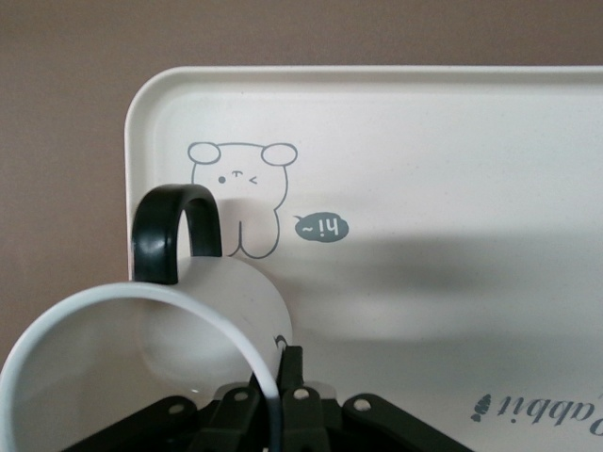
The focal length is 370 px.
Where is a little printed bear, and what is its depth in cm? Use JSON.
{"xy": [240, 192], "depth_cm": 19.8}
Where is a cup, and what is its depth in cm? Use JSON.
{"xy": [165, 363], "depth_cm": 18.6}
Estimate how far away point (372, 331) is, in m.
0.200
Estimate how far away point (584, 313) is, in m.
0.188
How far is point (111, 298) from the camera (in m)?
0.119
